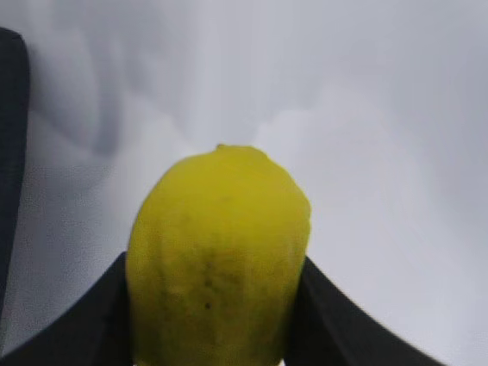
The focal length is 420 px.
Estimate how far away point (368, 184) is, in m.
0.185
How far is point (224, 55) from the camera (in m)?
0.189
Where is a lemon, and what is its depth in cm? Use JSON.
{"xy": [216, 253], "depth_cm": 8.8}
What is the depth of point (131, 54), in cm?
19.4
